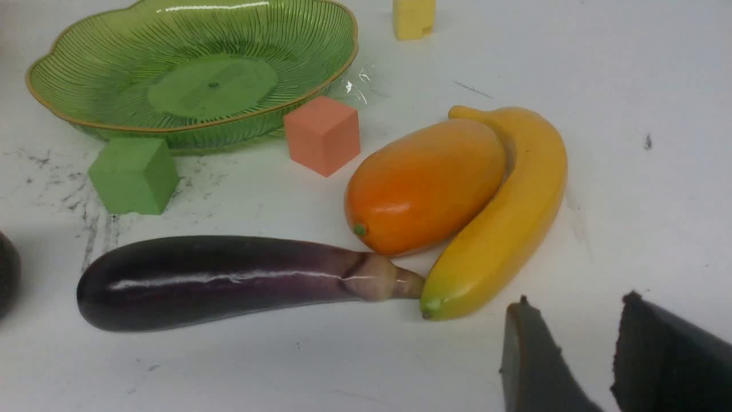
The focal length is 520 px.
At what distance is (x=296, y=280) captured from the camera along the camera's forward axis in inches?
9.69

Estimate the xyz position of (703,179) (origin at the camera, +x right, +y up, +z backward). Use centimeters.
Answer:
(20.9, 2.3, -33.5)

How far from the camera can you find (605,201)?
12.71 inches

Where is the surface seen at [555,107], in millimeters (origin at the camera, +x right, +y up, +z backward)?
(137, 83, -401)

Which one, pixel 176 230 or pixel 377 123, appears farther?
pixel 377 123

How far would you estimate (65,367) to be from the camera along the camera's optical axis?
0.250 meters

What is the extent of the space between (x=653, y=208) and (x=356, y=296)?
0.636 ft

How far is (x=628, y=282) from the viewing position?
277mm

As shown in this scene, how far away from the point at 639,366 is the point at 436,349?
155 millimetres

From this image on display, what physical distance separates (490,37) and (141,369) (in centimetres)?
40.8

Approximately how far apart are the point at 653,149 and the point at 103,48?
1.460ft

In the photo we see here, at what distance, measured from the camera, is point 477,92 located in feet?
1.384

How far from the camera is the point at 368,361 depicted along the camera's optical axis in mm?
246

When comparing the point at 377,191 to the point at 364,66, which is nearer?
the point at 377,191

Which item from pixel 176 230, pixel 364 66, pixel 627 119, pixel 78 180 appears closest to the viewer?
pixel 176 230

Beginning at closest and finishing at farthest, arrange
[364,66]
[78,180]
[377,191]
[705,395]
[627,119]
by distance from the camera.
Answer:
[705,395]
[377,191]
[78,180]
[627,119]
[364,66]

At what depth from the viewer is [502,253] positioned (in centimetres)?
24.9

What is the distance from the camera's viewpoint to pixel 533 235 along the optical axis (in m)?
0.264

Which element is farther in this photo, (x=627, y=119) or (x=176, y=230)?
(x=627, y=119)

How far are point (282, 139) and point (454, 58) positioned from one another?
183 mm

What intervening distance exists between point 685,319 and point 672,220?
7.3 centimetres

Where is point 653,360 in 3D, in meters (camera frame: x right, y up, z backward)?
(0.050, -0.026, -0.094)

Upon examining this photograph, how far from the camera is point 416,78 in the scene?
0.441 m
